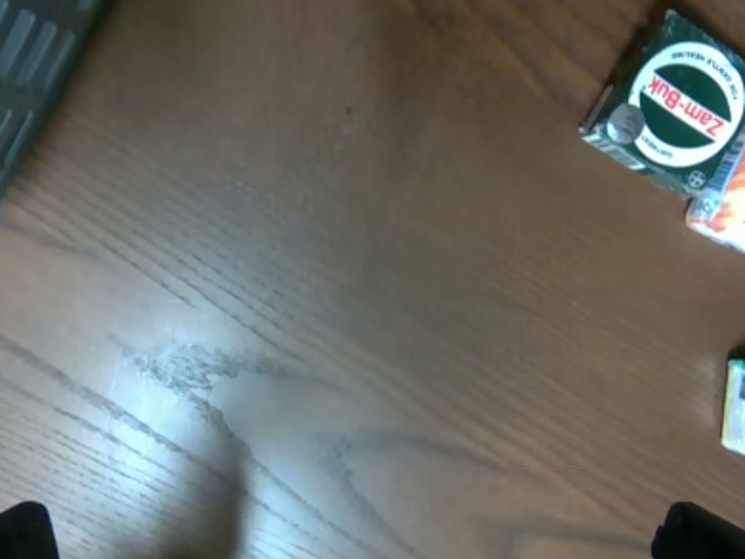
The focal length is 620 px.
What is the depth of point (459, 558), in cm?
36.4
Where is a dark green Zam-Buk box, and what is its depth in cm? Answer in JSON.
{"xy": [671, 117], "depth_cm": 28.8}
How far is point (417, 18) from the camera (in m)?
0.30
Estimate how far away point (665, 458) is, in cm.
35.4
